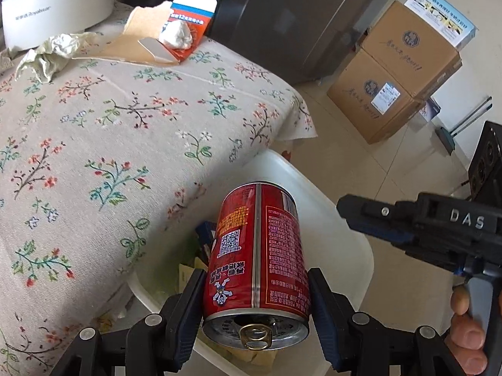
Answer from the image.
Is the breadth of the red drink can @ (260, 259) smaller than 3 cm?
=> No
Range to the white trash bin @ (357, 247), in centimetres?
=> ~29.1 cm
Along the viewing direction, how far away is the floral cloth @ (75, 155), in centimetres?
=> ~14.2 cm
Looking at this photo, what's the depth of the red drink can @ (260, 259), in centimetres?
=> ~8.9 cm
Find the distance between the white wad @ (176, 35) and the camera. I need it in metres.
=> ~0.223 m
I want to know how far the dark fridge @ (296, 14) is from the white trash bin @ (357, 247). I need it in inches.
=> ~22.5 in
